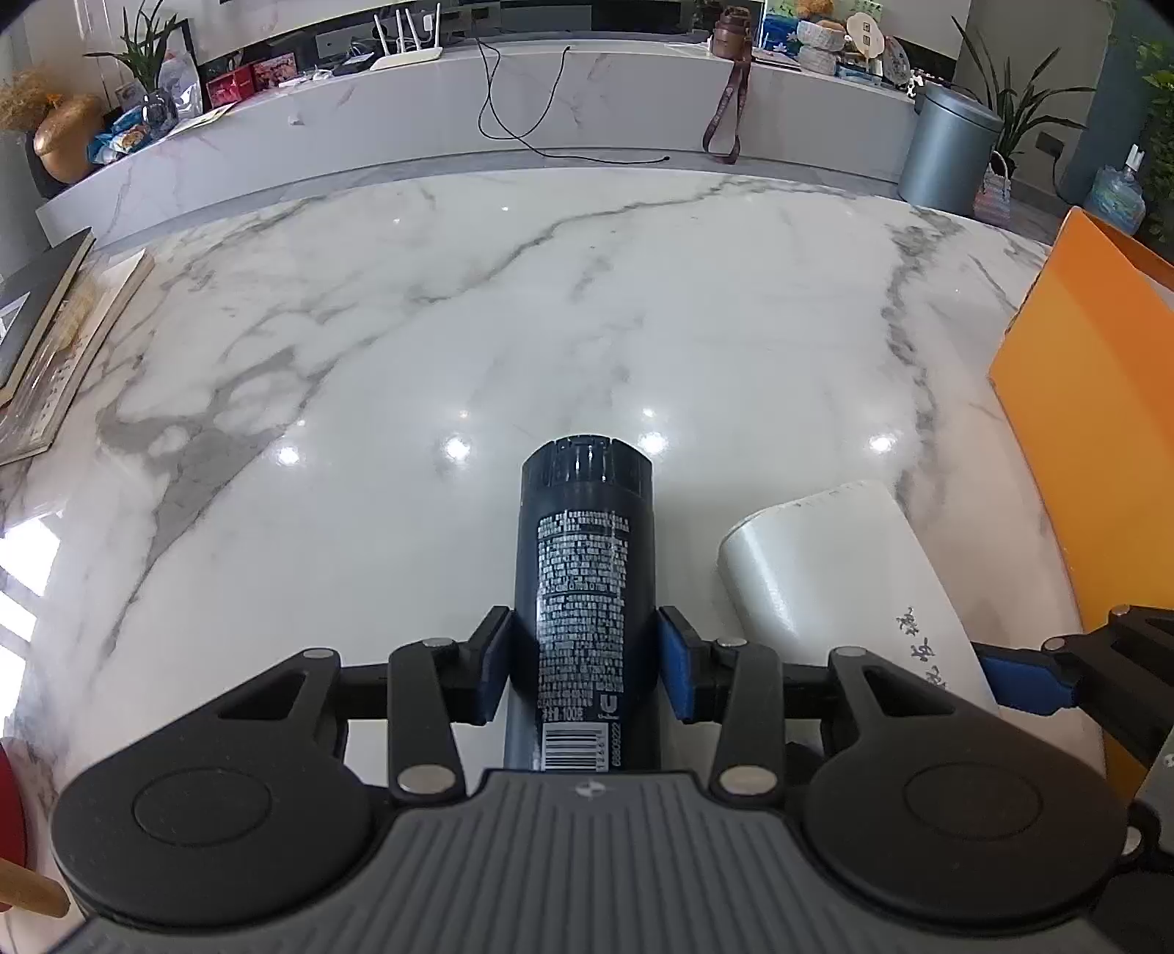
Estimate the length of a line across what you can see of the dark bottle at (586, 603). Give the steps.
True size ≈ 3.5 cm
Opposite edges: (514, 605), (654, 602)
Apparent size = √((654 - 514)² + (605 - 602)²) = 140 px
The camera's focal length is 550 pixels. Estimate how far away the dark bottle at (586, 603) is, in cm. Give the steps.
Depth = focal length · true size / apparent size = 550 · 3.5 / 140 = 13.8 cm
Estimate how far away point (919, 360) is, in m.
0.243
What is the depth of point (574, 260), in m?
0.280
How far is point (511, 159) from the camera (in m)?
1.267
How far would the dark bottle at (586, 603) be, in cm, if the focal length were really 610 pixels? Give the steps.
Depth = focal length · true size / apparent size = 610 · 3.5 / 140 = 15.2 cm
